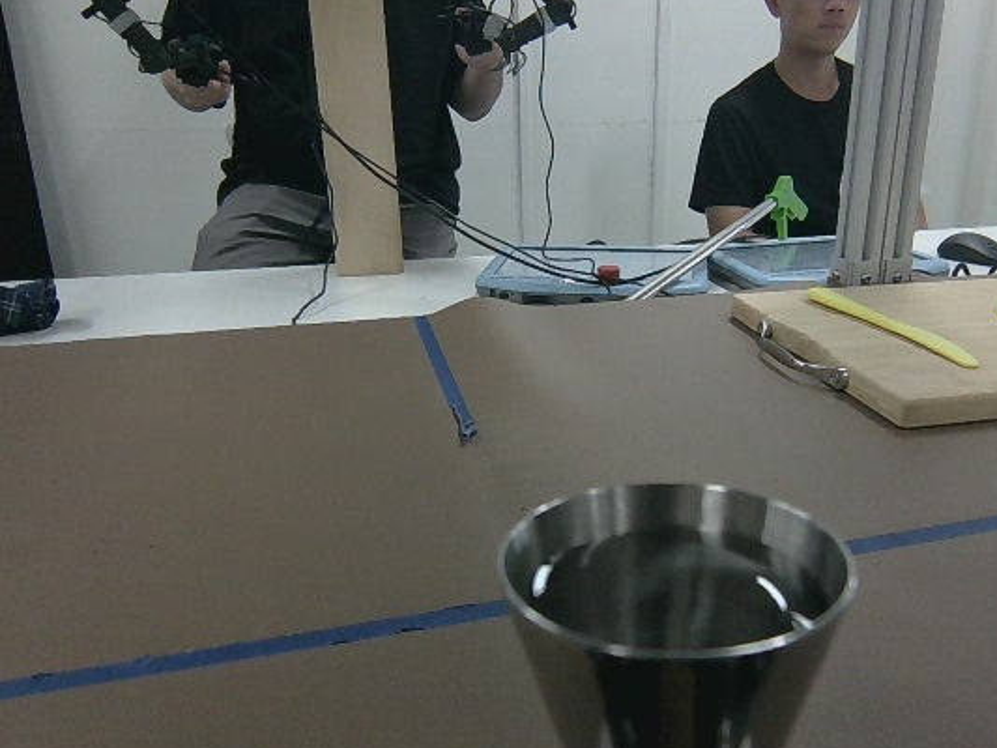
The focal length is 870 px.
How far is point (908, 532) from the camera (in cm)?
37.8
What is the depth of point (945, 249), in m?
1.387
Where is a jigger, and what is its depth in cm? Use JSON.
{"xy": [678, 632], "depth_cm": 13.8}
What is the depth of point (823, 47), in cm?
173.2
